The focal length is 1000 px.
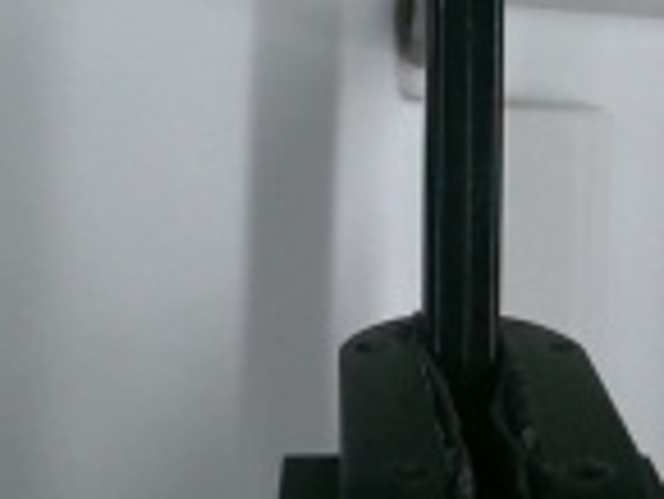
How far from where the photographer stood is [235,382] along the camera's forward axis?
28.4cm

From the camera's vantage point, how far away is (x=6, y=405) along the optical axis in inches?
10.68

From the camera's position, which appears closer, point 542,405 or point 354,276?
point 542,405

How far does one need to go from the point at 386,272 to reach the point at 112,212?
0.260 feet

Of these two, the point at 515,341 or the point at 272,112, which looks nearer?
the point at 515,341

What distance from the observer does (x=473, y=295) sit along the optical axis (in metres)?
0.10

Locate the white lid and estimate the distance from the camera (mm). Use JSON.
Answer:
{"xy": [43, 263], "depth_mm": 274}

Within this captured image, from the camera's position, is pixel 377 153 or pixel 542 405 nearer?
pixel 542 405

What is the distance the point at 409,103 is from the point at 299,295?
6.4 centimetres

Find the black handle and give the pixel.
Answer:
(460, 125)

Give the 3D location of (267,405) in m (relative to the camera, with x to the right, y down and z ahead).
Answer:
(-0.018, 0.045, 0.286)

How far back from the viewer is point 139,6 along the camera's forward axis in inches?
11.00

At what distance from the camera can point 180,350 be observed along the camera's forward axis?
0.28m

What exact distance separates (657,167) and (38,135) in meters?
0.18

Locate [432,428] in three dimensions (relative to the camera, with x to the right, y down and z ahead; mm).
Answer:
(9, 16, 87)

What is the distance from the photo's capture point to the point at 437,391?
0.09 meters

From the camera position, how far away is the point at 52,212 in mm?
274

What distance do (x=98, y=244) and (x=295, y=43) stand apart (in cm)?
7.9

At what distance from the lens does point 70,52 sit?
0.28m
